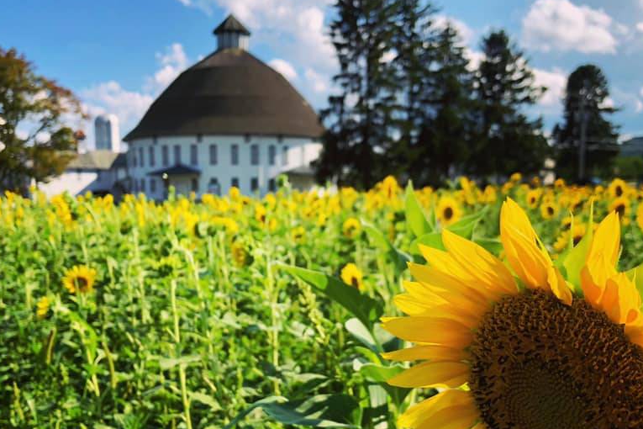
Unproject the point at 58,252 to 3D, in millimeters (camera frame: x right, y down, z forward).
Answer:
(-1300, 190, 2916)

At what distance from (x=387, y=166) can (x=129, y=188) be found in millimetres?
28089

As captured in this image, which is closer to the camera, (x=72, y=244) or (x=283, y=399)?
(x=283, y=399)

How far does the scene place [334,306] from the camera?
2.31 metres

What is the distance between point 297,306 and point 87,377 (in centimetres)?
73

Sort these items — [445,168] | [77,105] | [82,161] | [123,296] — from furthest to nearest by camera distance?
1. [82,161]
2. [445,168]
3. [77,105]
4. [123,296]

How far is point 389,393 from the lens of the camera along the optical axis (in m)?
1.08

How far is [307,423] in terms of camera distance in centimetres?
99

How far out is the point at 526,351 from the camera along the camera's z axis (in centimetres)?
72

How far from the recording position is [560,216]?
18.0 feet

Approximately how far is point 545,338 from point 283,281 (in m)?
1.43

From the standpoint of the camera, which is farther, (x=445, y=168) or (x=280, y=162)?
(x=280, y=162)

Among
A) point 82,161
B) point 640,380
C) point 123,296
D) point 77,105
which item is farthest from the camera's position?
point 82,161

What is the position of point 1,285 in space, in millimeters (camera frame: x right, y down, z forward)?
(-1380, 307, 2550)

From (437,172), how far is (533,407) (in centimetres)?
3355

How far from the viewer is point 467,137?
34937mm

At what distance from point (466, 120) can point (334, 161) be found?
33.7 feet

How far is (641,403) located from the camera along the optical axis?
646 millimetres

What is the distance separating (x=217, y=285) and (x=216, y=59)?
54797 mm

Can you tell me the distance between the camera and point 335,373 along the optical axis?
1782 millimetres

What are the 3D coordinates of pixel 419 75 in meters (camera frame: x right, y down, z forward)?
(5.45, -7.70, 32.00)

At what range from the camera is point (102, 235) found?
307cm

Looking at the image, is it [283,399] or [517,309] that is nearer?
[517,309]
